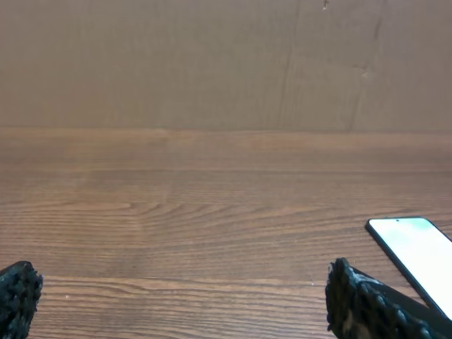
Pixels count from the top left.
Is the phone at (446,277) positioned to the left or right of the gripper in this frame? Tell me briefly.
Right, as far as I can tell.
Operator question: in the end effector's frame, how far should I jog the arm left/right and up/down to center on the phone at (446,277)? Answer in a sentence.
It's 250 millimeters right and 149 millimeters down in the gripper's frame.
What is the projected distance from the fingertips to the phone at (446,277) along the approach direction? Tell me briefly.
I'd say 146 millimeters.
